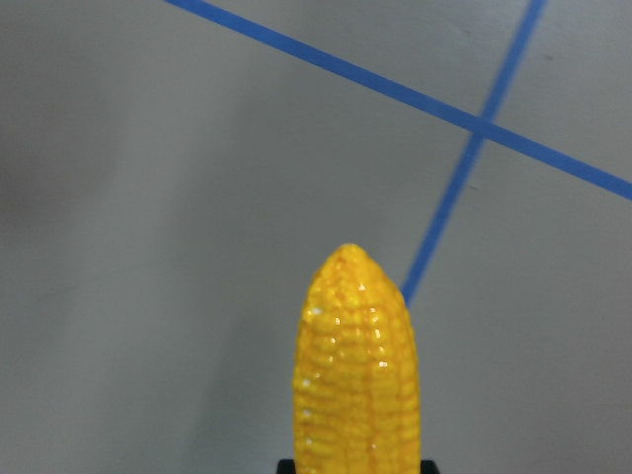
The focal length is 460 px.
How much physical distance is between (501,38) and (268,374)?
11.14 inches

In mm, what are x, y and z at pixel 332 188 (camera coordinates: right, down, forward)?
(11, -33, 317)

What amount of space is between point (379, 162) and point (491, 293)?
4.68 inches

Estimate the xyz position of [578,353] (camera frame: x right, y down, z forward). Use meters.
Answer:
(0.181, 0.081, 0.313)

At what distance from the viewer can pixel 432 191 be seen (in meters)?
0.311

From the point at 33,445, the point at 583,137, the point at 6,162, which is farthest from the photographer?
the point at 33,445

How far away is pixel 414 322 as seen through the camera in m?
0.323

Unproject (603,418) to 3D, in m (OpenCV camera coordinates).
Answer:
(0.201, 0.128, 0.317)

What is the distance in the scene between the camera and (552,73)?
0.295 m

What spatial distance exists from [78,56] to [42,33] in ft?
0.103

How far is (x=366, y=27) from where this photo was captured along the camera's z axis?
0.992 ft

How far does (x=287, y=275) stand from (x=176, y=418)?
14.4cm

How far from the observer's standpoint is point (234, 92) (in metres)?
0.316

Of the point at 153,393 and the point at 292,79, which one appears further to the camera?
the point at 153,393

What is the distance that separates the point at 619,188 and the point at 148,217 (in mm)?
325

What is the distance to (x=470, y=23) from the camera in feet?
0.972

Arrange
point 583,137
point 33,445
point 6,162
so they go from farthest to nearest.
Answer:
point 33,445, point 6,162, point 583,137

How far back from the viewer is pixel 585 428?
319mm

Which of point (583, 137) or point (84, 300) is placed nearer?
point (583, 137)

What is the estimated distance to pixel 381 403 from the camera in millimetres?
164

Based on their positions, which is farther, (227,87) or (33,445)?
(33,445)

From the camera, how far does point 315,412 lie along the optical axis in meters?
0.169

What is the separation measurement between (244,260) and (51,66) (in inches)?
7.74
